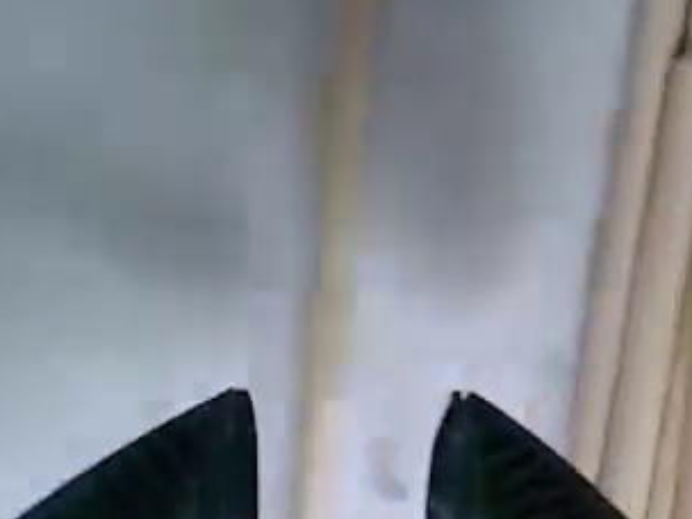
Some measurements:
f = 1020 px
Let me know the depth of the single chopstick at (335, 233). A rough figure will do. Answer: about 152 millimetres
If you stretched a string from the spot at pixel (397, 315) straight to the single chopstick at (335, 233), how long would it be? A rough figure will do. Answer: about 16 millimetres
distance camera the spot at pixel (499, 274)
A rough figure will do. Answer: about 156 millimetres
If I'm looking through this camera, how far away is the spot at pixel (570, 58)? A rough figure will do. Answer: about 150 millimetres
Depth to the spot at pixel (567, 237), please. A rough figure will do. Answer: about 156 millimetres
